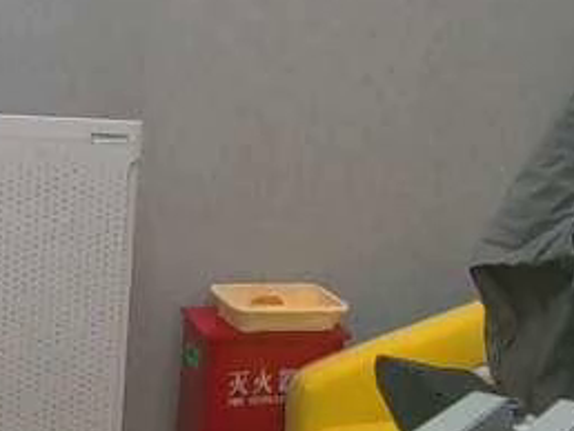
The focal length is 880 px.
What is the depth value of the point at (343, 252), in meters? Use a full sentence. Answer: The z-distance from the camera to the point at (343, 252) is 2.16 meters.
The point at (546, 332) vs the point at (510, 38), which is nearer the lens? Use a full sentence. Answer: Measured from the camera, the closer of the point at (546, 332) and the point at (510, 38) is the point at (546, 332).
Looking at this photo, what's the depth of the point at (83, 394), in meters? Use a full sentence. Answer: From the look of it, the point at (83, 394) is 1.56 meters from the camera.
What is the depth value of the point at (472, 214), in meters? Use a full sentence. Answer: From the look of it, the point at (472, 214) is 2.27 meters from the camera.
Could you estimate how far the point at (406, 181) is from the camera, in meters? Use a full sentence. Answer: The image puts the point at (406, 181) at a depth of 2.20 meters.
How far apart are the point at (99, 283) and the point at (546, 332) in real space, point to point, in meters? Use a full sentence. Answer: The estimated distance from the point at (546, 332) to the point at (99, 283) is 0.92 meters.
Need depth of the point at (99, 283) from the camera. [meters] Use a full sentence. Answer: From the look of it, the point at (99, 283) is 1.54 meters from the camera.
